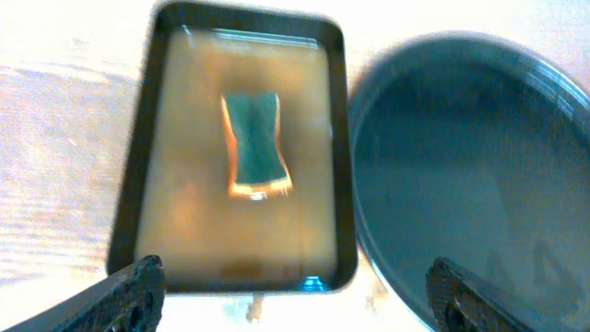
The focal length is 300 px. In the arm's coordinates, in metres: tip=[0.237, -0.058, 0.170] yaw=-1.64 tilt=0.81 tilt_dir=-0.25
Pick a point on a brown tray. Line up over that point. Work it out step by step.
Brown tray: pixel (189, 203)
Where the gripper would land: (259, 272)
Error right in the picture ≈ -0.064 m
Error up in the picture ≈ 0.058 m
Picture right, in the arm's axes = (cos(yaw), sin(yaw)) = (cos(-1.64), sin(-1.64)) = (-0.069, -0.998)
Picture up, in the arm's axes = (-sin(yaw), cos(yaw)) = (0.998, -0.069)
Move = error right · picture right + error up · picture up = -0.064 · (-0.069, -0.998) + 0.058 · (0.998, -0.069) = (0.062, 0.060) m
New position = tip + move = (0.237, -0.058) + (0.062, 0.060) = (0.299, 0.002) m
Distance to move = √(0.062² + 0.060²) = 0.086 m
Lined up to begin with (within 0.02 m)? 0.086 ≥ 0.02, so no
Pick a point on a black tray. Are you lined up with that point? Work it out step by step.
Black tray: pixel (348, 184)
Where the gripper would land: (259, 272)
Error right in the picture ≈ 0.073 m
Error up in the picture ≈ 0.074 m
Picture right, in the arm's axes = (cos(yaw), sin(yaw)) = (cos(-1.64), sin(-1.64)) = (-0.069, -0.998)
Picture up, in the arm's axes = (-sin(yaw), cos(yaw)) = (0.998, -0.069)
Move = error right · picture right + error up · picture up = 0.073 · (-0.069, -0.998) + 0.074 · (0.998, -0.069) = (0.069, -0.078) m
New position = tip + move = (0.237, -0.058) + (0.069, -0.078) = (0.306, -0.136) m
Distance to move = √(0.069² + (-0.078)²) = 0.104 m
Lined up (within 0.02 m)? 0.104 ≥ 0.02, so no
